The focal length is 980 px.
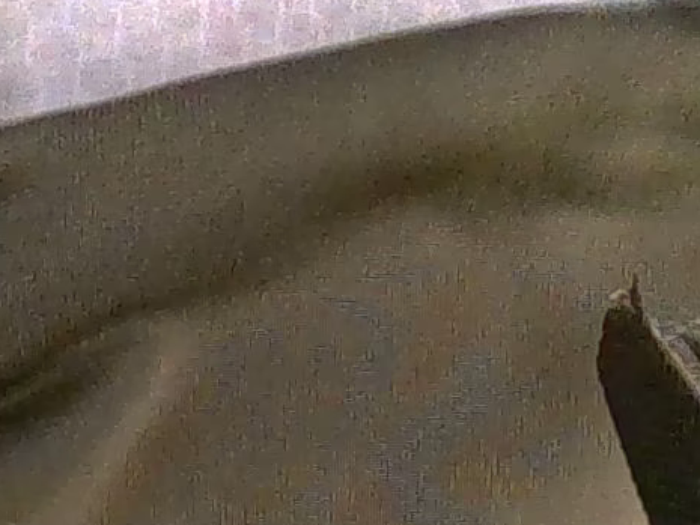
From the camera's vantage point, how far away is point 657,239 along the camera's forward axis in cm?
17.0

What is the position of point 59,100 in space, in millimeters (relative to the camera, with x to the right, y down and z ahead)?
(-41, -23, 135)

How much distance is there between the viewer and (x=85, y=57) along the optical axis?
0.138 m

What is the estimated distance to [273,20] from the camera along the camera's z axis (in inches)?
6.16

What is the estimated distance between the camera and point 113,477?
0.121m

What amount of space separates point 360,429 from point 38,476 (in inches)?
1.92

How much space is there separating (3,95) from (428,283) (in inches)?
2.63

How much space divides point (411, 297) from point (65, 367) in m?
0.053

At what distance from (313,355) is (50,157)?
4.6 cm

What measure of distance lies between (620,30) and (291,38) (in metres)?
0.050

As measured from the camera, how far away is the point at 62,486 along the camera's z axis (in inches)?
4.53

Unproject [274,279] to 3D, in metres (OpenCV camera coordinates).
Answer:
(-0.011, 0.002, 0.136)

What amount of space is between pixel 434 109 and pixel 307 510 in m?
0.060

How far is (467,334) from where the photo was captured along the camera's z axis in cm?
15.1

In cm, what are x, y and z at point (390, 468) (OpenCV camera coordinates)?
(0.6, 3.1, 14.4)

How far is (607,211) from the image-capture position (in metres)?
0.166

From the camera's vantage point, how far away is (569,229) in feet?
0.531

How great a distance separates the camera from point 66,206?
0.121 meters
